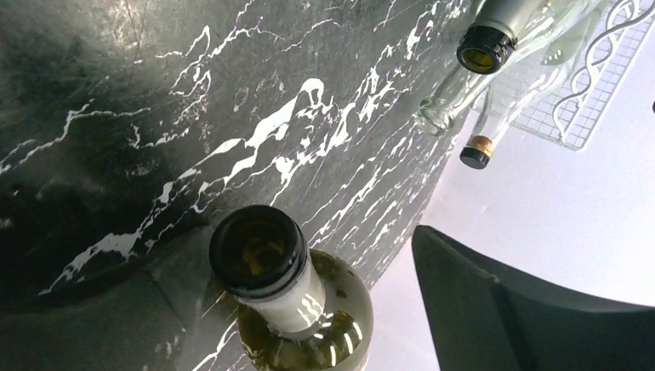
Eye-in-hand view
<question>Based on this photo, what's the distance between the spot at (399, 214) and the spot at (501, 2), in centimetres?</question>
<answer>36.5</answer>
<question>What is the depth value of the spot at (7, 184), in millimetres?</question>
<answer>77</answer>
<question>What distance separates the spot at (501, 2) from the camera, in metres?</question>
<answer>0.206</answer>
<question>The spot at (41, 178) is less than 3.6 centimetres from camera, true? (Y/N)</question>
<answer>N.</answer>
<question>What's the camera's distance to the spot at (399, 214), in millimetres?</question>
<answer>542</answer>
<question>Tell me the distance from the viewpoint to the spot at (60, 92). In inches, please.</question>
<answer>3.0</answer>
